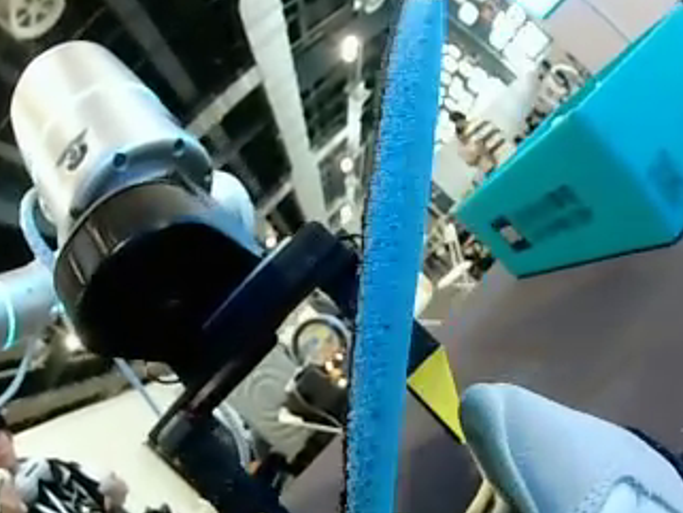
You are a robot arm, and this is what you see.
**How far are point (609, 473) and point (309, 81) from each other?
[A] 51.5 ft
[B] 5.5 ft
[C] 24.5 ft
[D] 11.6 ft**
C

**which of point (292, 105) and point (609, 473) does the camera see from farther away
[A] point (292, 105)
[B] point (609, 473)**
A

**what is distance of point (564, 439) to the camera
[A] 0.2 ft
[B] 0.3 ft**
B

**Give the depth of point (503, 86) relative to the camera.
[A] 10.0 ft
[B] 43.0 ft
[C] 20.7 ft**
C

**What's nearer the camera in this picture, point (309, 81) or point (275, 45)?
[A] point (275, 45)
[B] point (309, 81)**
A

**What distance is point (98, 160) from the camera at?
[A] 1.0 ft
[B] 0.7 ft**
B

